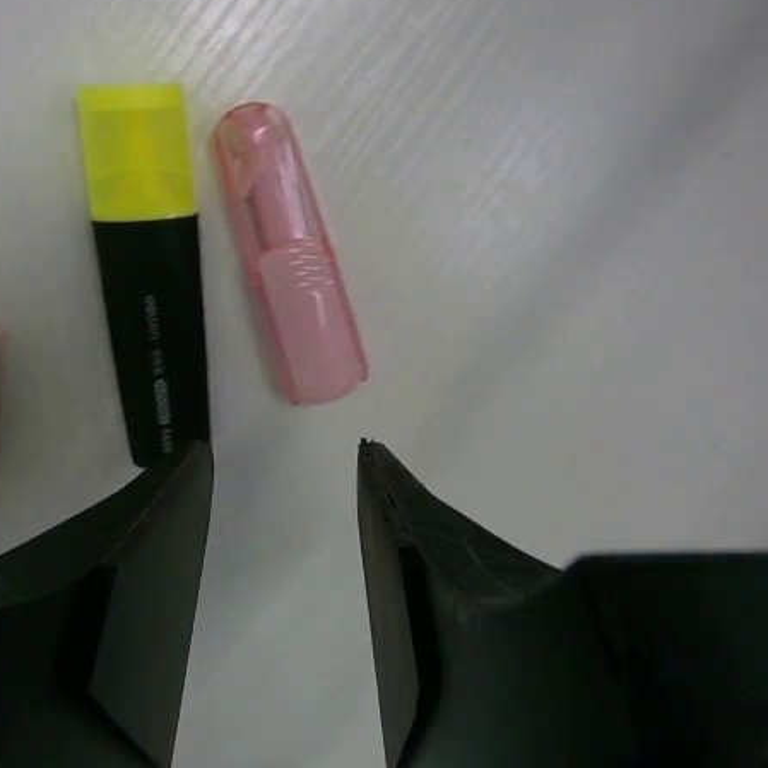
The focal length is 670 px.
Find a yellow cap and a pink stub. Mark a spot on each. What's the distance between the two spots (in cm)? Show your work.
Yellow cap: pixel (137, 158), depth ≈ 16.3 cm
Pink stub: pixel (286, 247), depth ≈ 18.2 cm
Difference across the image ≈ 4.0 cm
Depth difference = 18.2 − 16.3 = 1.9 cm
Straight-line distance = √(difference across the image² + depth difference²) = √(4.0² + 1.9²) = 4.4 cm
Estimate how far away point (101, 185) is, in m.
0.165
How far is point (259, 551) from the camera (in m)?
0.224
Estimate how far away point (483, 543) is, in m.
0.088
